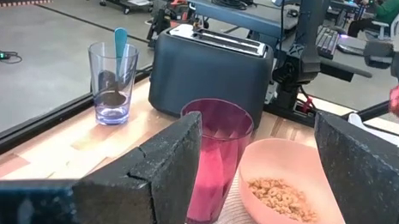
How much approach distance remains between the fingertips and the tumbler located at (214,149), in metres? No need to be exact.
0.17 metres.

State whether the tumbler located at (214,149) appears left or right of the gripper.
Left.

